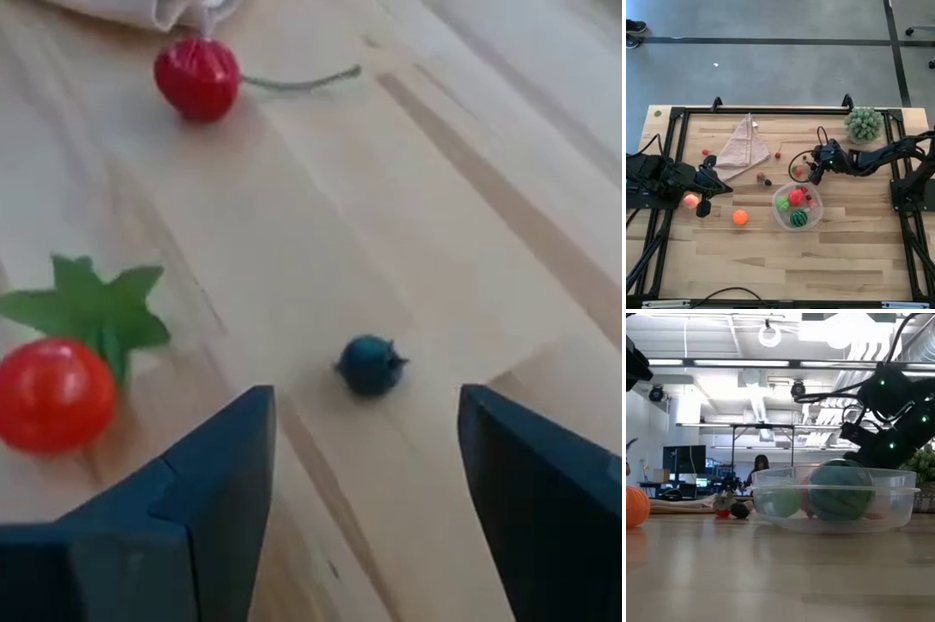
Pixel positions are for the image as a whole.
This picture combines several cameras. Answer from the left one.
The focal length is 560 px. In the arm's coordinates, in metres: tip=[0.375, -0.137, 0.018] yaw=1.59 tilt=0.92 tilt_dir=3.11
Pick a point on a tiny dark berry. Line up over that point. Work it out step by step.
Tiny dark berry: pixel (370, 365)
Where the gripper would land: (361, 451)
Error right in the image ≈ 0.002 m
Error up in the image ≈ 0.020 m
Image right, in the arm's axes = (cos(yaw), sin(yaw)) = (cos(1.59), sin(1.59)) = (-0.019, 1.000)
Image up, in the arm's axes = (-sin(yaw), cos(yaw)) = (-1.000, -0.019)
Move = error right · image right + error up · image up = 0.002 · (-0.019, 1.000) + 0.020 · (-1.000, -0.019) = (-0.020, 0.002) m
Target = tip + move = (0.375, -0.137) + (-0.020, 0.002) = (0.355, -0.135) m
Length of the move = √((-0.020)² + 0.002²) = 0.02010 m
Already lined up (within 0.02 m)? 0.02010 ≥ 0.02, so no
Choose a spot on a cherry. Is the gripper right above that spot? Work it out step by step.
Cherry: pixel (197, 78)
Where the gripper would land: (361, 451)
Error right in the image ≈ -0.049 m
Error up in the image ≈ 0.108 m
Image right, in the arm's axes = (cos(yaw), sin(yaw)) = (cos(1.59), sin(1.59)) = (-0.019, 1.000)
Image up, in the arm's axes = (-sin(yaw), cos(yaw)) = (-1.000, -0.019)
Move = error right · image right + error up · image up = -0.049 · (-0.019, 1.000) + 0.108 · (-1.000, -0.019) = (-0.107, -0.051) m
Target = tip + move = (0.375, -0.137) + (-0.107, -0.051) = (0.268, -0.188) m
Length of the move = √((-0.107)² + (-0.051)²) = 0.119 m
Lined up (within 0.02 m)? 0.119 ≥ 0.02, so no
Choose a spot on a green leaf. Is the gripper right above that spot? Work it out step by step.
Green leaf: pixel (87, 308)
Where the gripper would land: (361, 451)
Error right in the image ≈ -0.068 m
Error up in the image ≈ 0.032 m
Image right, in the arm's axes = (cos(yaw), sin(yaw)) = (cos(1.59), sin(1.59)) = (-0.019, 1.000)
Image up, in the arm's axes = (-sin(yaw), cos(yaw)) = (-1.000, -0.019)
Move = error right · image right + error up · image up = -0.068 · (-0.019, 1.000) + 0.032 · (-1.000, -0.019) = (-0.031, -0.069) m
Target = tip + move = (0.375, -0.137) + (-0.031, -0.069) = (0.344, -0.206) m
Length of the move = √((-0.031)² + (-0.069)²) = 0.076 m
Lined up (within 0.02 m)? 0.076 ≥ 0.02, so no
